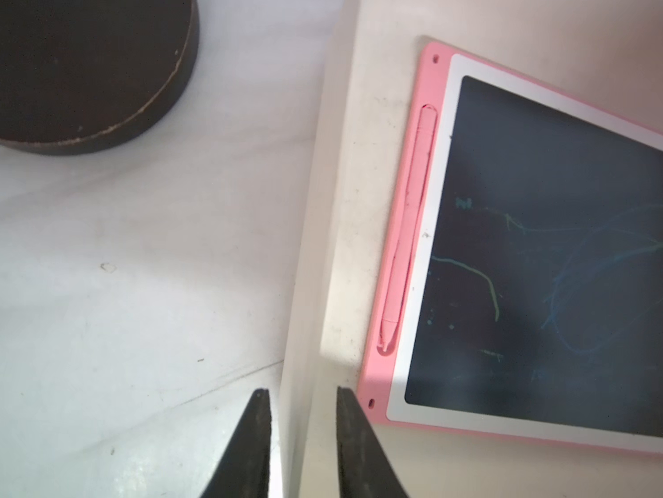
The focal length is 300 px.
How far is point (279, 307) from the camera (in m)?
0.15
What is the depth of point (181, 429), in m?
0.14
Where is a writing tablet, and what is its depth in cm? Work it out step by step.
Position in the image: (541, 315)
Endpoints: (531, 437), (569, 97)
Apparent span = √((569 - 531)² + (437 - 97)²) = 342 px
Real span ≈ 17.3 cm
Depth = focal length · real span / apparent span = 300 · 17.3 / 342 = 15.2 cm
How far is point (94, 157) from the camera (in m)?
0.13
